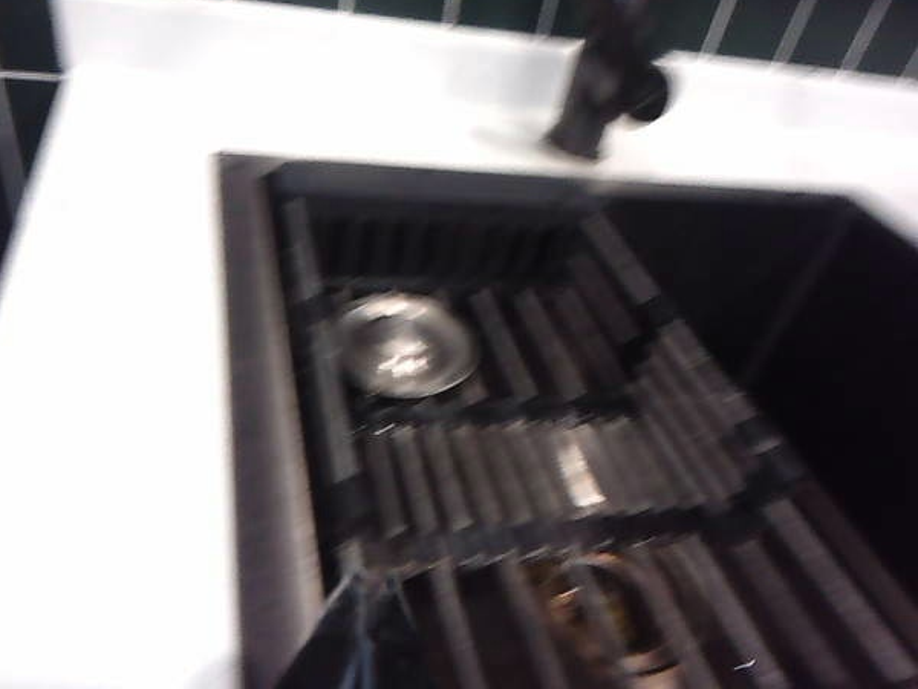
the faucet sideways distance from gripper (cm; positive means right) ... 11.3
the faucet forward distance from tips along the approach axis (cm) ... 38.0
